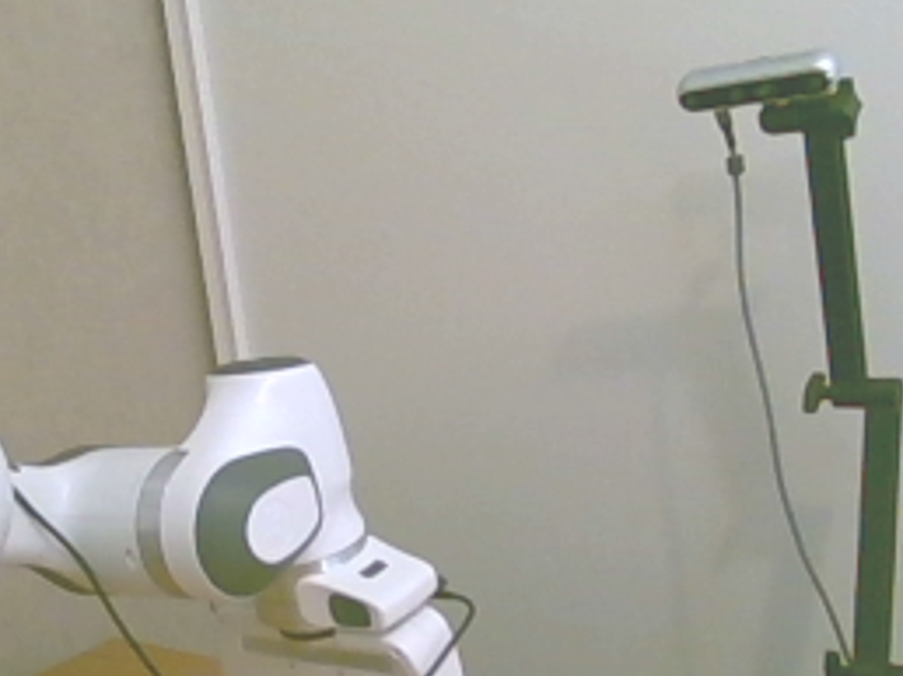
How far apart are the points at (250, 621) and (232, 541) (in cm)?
18.8
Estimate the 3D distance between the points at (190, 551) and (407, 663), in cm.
17.2
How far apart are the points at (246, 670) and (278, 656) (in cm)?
4.0
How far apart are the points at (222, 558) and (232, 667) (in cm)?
22.9
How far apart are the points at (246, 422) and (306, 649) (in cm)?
19.2
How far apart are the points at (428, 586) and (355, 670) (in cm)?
8.1
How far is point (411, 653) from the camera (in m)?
0.88
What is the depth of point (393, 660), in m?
0.90
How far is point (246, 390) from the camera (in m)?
0.86
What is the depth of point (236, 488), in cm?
80.6
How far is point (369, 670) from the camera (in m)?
0.92
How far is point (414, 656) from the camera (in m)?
0.88
